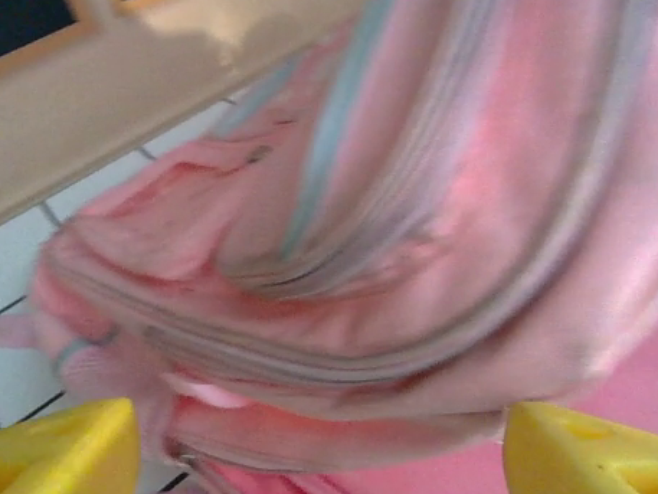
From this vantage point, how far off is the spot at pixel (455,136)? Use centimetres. 16.5
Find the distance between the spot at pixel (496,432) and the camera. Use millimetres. 177
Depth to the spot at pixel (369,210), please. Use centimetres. 16.9
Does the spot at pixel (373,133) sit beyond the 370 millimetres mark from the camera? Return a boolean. false
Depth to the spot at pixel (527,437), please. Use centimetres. 8.8
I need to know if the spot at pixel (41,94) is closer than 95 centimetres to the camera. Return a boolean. true
